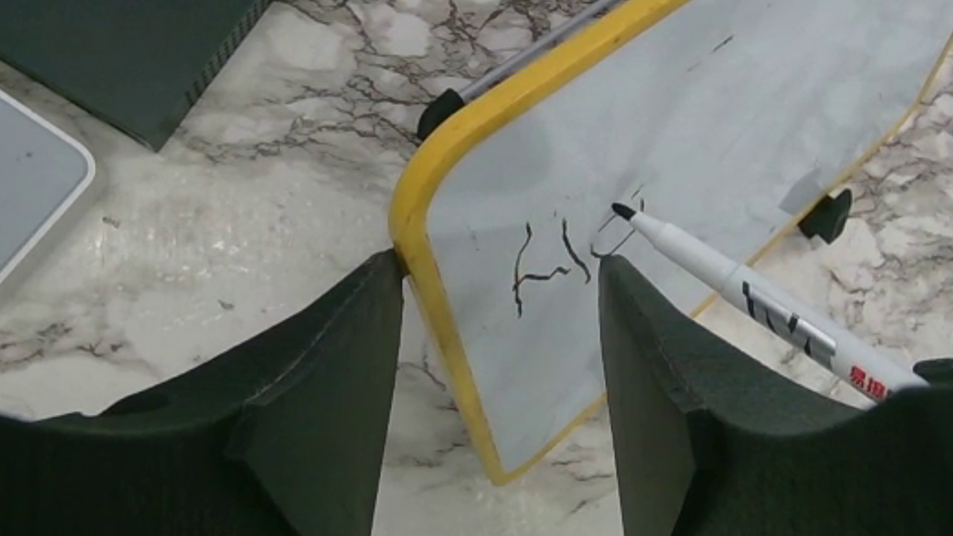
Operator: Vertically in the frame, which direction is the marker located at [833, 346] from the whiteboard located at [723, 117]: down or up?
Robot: down
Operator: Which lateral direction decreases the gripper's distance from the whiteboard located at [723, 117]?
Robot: right
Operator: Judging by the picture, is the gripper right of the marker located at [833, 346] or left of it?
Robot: left
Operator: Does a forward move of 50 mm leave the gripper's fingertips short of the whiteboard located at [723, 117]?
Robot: Yes
